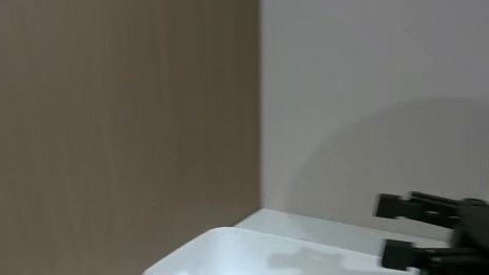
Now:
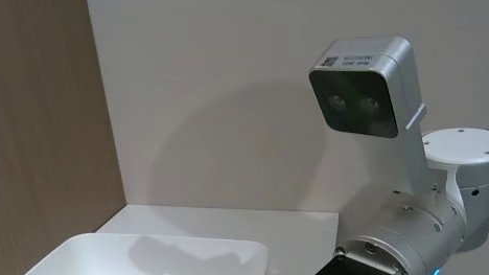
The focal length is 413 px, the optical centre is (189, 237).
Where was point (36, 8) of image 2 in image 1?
[214, 11]
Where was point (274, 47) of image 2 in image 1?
[457, 59]
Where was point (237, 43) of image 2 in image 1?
[413, 53]
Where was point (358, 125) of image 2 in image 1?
out of view
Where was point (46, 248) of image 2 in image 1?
[183, 235]
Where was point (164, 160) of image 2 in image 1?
[309, 168]
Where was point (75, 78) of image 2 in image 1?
[236, 79]
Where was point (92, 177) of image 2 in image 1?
[235, 175]
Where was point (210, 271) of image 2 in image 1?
out of view
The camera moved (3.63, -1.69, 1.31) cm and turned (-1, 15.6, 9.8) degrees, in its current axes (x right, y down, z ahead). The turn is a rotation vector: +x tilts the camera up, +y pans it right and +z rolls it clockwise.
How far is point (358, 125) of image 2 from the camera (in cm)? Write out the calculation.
In image 1: out of view, so can't triangulate
Estimated depth ≈ 21.5 cm
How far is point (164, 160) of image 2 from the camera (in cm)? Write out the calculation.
In image 1: (309, 168)
Lens distortion: small
With the camera's turn undone = (309, 168) rotated by (1, -15.6, -9.8) degrees = (181, 154)
Disparity in x = 181 - 164 = 17 px
Pixels from centre = 181 - 189 = -8 px
Depth = (focal length × move right - pixels from centre × move ahead) / disparity = (413 × 3.63 - (-8) × 1.31) / 17 = (1499.19 - (-10.48)) / 17 = 1509.67 / 17 = 88.8 cm
